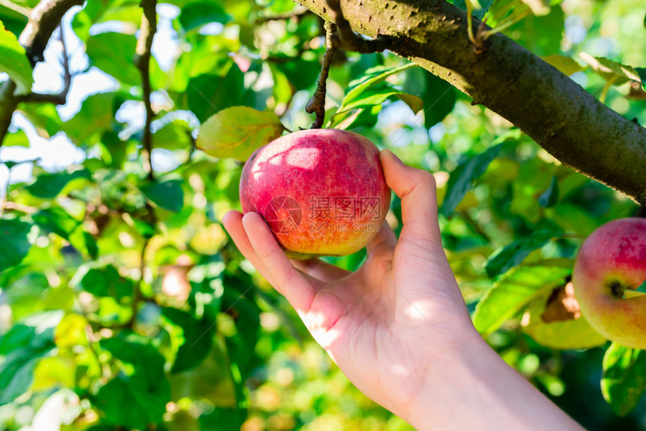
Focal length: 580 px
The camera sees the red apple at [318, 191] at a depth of 12 inches.
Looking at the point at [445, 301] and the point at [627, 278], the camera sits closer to the point at [445, 301].
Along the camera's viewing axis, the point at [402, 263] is 12 inches out.
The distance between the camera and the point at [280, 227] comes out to 12 inches.
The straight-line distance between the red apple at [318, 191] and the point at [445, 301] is 3 inches.
